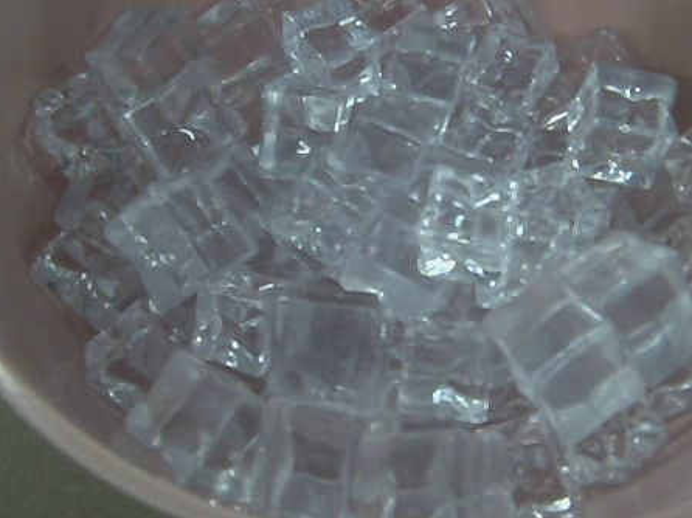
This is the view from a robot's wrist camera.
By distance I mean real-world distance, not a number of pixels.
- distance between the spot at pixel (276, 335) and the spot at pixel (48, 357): 0.049 m
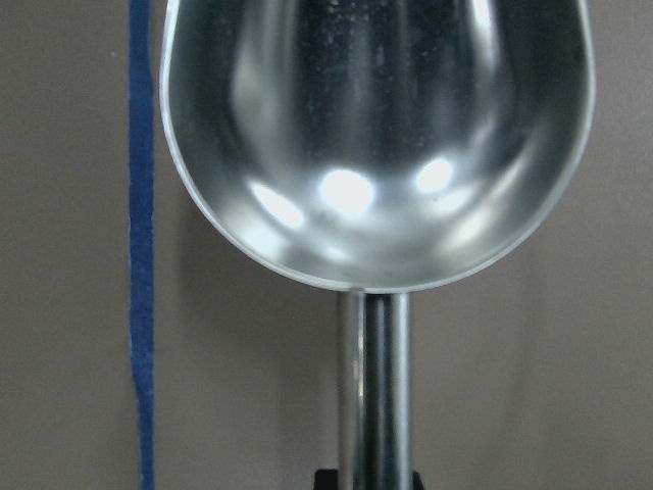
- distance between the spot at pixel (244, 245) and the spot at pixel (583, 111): 0.092 m
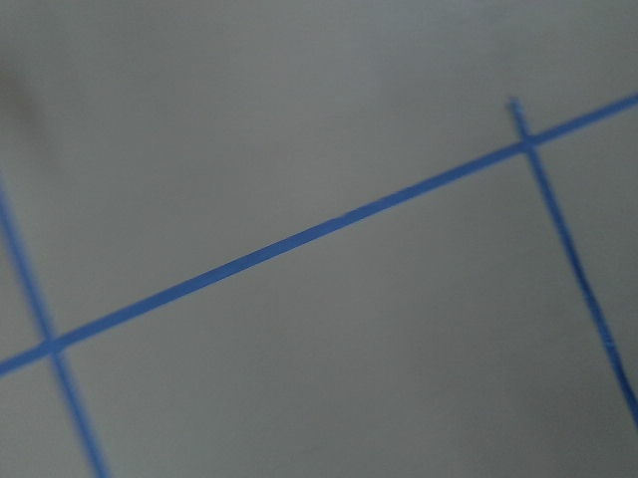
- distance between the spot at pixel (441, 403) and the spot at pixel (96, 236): 0.285 m
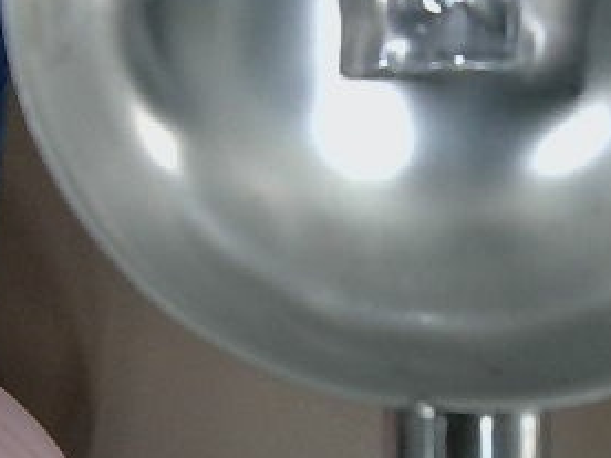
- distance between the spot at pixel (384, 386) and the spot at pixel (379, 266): 0.027 m
